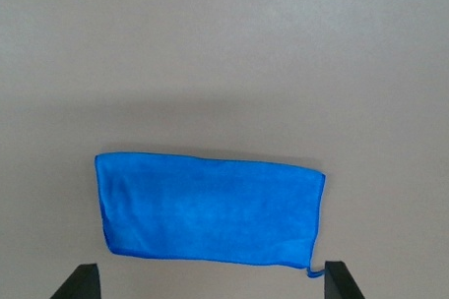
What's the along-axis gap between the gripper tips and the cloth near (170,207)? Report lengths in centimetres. Approx. 34.6 cm.
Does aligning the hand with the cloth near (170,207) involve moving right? no
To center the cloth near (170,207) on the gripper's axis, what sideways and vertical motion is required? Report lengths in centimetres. 7.6 cm to the left, 8.5 cm down.
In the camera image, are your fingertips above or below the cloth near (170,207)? Below.
